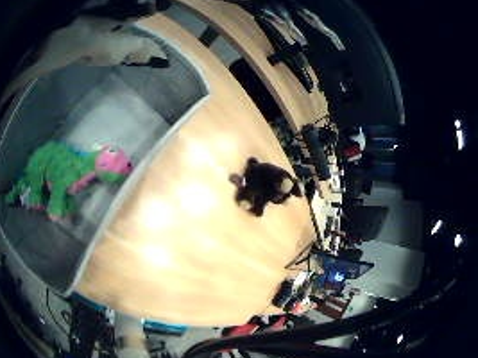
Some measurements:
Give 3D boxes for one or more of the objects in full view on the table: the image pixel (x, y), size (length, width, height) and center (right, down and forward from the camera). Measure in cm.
- dark brown teddy bear: [260, 185], [15.1, 13.3, 13.0], [7.1, 3.2, 37.6] cm

